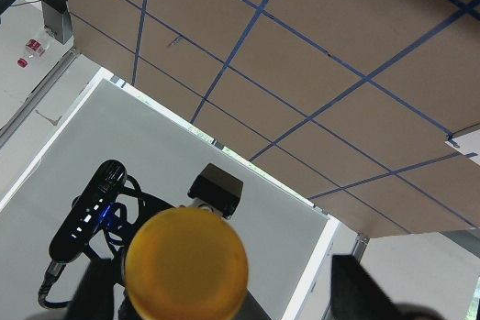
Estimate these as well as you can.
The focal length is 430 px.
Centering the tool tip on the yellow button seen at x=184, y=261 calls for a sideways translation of 1.3cm left.
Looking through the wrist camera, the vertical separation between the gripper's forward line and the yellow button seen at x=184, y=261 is 1.6cm up.
